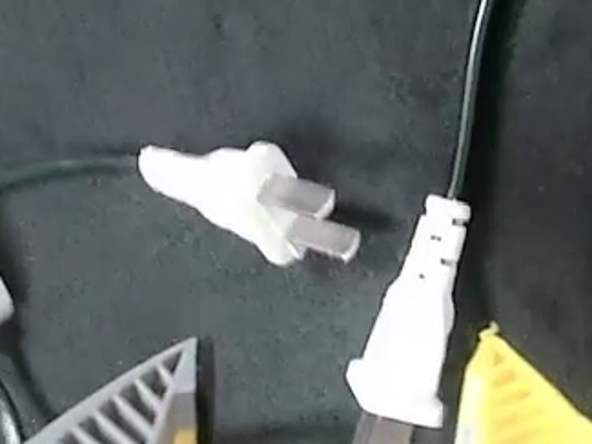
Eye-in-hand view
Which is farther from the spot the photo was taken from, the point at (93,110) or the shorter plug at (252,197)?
point at (93,110)
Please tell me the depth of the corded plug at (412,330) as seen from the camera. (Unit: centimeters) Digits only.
13.7
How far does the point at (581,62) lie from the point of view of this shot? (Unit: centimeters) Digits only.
13.5
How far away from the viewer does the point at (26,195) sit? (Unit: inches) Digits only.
7.4
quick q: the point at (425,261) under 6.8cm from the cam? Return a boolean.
false
